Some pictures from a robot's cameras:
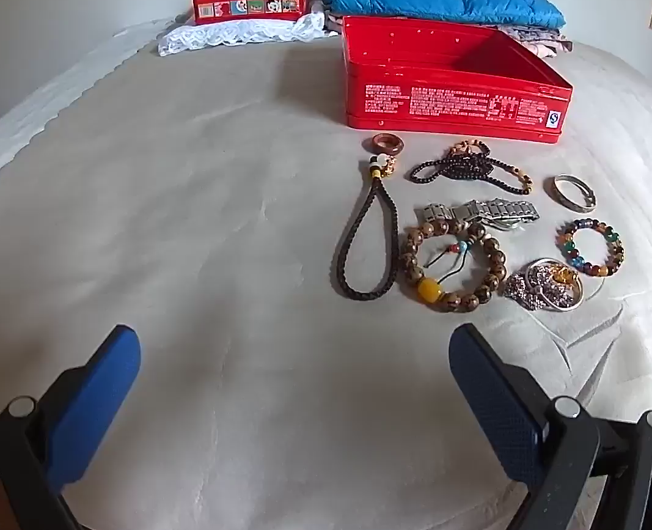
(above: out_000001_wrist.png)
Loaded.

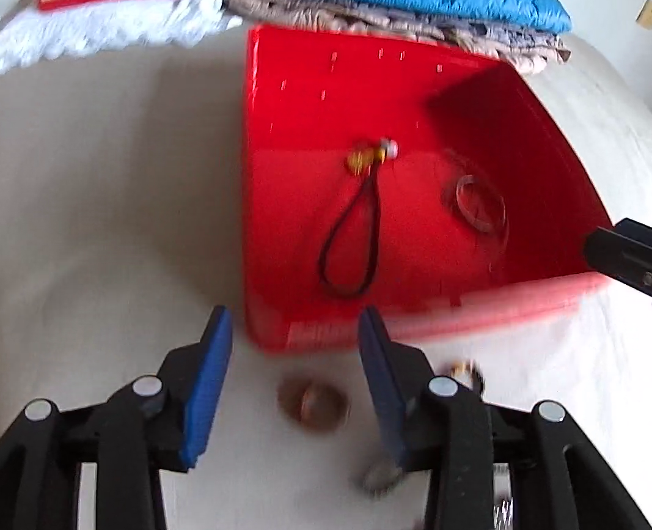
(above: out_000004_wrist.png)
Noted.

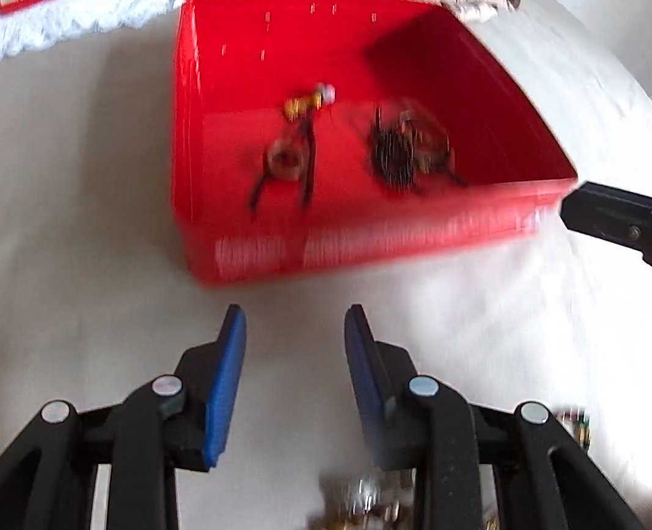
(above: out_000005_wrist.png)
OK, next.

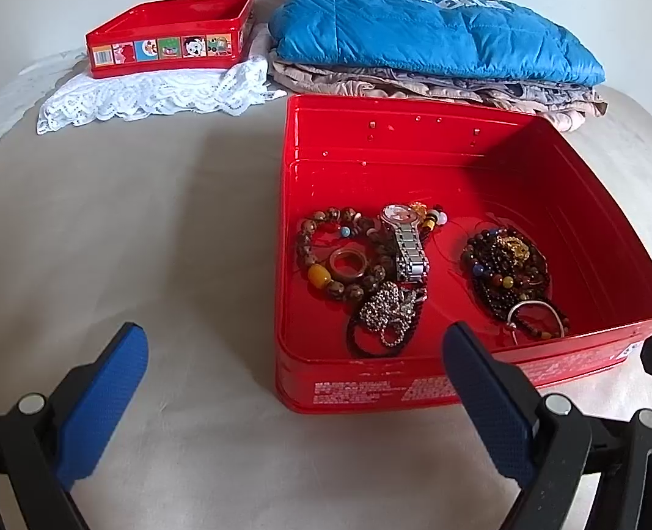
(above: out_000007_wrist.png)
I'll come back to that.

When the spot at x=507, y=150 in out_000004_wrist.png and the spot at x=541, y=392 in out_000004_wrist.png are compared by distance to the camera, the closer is the spot at x=541, y=392 in out_000004_wrist.png.
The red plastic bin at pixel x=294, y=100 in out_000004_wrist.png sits 0.30 m from the camera.
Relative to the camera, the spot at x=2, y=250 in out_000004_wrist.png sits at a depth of 0.19 m.
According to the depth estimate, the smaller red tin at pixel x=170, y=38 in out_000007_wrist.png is 0.39 m from the camera.
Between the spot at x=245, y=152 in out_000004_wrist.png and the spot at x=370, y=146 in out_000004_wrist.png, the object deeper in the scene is the spot at x=370, y=146 in out_000004_wrist.png.
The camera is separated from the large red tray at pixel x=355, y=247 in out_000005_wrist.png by 0.20 m.
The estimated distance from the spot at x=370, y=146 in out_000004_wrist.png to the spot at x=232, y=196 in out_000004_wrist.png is 0.12 m.
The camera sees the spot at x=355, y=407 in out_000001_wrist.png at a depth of 0.18 m.
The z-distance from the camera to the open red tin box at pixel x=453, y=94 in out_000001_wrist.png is 0.32 m.
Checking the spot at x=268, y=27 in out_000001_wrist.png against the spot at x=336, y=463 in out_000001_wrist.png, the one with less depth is the spot at x=336, y=463 in out_000001_wrist.png.
